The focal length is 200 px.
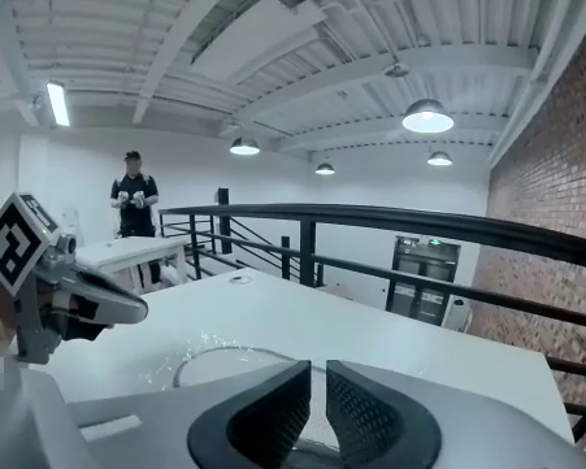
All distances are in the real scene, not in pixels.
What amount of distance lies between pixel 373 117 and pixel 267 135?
2.762m

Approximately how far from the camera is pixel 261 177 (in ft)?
17.079

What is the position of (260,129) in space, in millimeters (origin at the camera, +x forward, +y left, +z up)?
(4724, 841, 2633)

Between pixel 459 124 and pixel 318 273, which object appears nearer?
pixel 459 124

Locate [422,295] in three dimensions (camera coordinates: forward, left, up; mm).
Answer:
(4537, -3623, -1635)

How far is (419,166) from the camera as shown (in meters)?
4.404

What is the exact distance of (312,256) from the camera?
2.800 feet

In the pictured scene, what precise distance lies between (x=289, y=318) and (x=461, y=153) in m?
5.716

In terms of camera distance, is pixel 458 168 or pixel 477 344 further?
pixel 458 168

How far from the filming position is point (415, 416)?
0.040 m

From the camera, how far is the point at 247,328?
312mm

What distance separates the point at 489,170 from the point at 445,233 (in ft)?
17.278

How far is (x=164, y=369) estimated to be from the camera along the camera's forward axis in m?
0.203

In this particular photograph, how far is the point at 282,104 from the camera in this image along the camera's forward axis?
115.72 inches

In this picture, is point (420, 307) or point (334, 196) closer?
point (420, 307)

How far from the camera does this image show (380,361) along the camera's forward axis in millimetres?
212

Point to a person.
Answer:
[133,204]

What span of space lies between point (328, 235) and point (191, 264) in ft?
13.957
